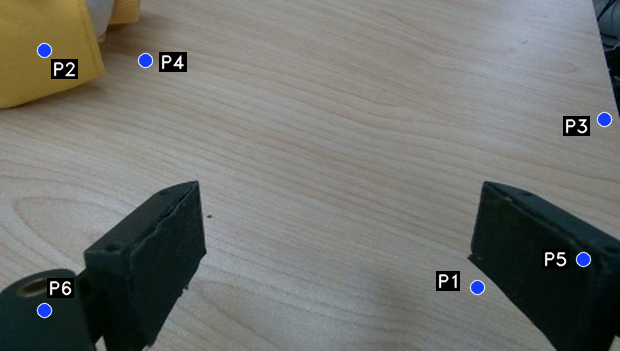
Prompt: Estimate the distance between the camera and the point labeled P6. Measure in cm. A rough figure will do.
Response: around 5 cm

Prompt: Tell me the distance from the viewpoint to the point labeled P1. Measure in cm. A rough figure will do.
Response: around 13 cm

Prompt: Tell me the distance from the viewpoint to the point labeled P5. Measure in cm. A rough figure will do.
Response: around 6 cm

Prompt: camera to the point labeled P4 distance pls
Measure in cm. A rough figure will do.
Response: around 19 cm

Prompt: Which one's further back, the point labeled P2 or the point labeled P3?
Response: the point labeled P3

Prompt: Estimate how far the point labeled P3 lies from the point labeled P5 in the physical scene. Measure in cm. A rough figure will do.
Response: around 19 cm

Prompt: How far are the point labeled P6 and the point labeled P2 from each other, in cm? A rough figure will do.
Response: around 15 cm

